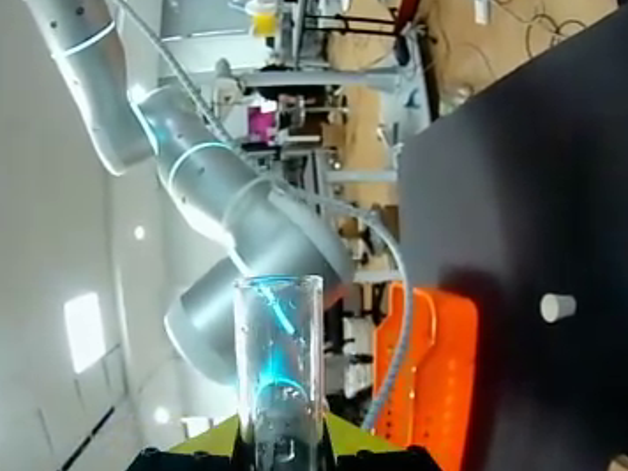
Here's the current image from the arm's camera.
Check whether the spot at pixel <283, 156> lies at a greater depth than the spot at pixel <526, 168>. yes
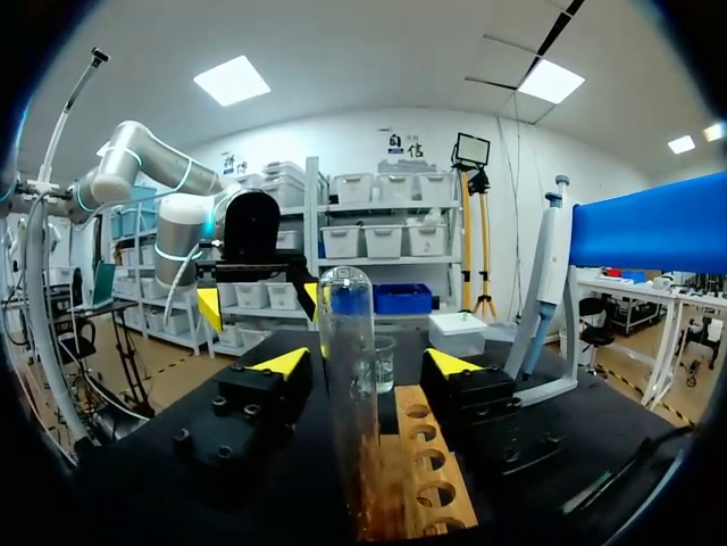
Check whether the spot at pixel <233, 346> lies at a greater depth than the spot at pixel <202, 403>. yes
